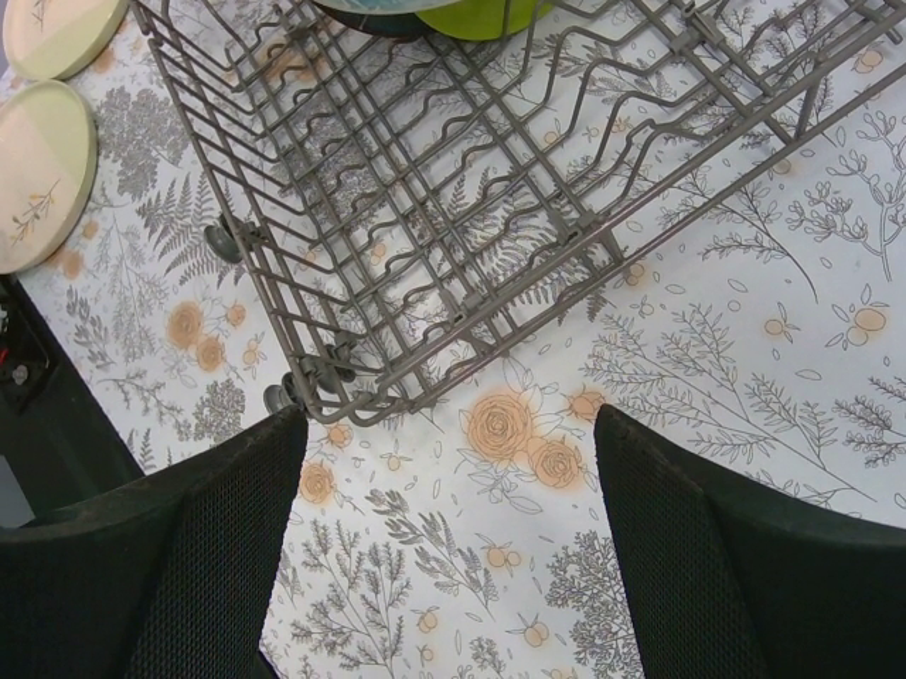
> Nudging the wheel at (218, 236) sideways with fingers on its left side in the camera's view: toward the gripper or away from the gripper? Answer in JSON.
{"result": "toward the gripper"}
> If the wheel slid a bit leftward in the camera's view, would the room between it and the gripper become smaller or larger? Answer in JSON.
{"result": "larger"}
